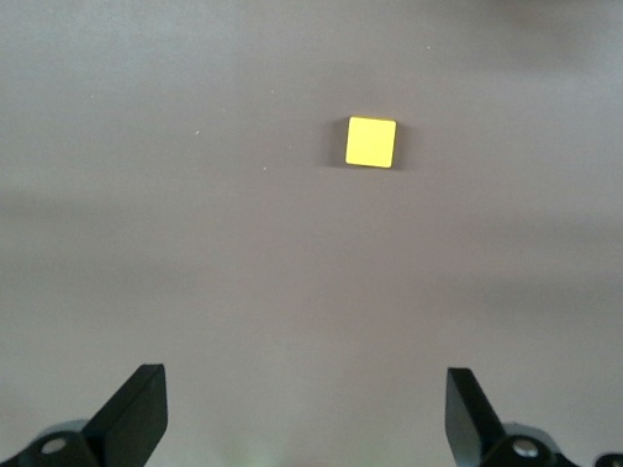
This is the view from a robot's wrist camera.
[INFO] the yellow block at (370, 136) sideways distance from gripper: right 4.4 cm
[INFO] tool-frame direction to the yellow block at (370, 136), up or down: up
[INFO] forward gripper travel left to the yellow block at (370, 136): 35.6 cm
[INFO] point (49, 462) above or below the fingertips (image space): below
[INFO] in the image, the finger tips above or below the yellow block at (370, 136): below
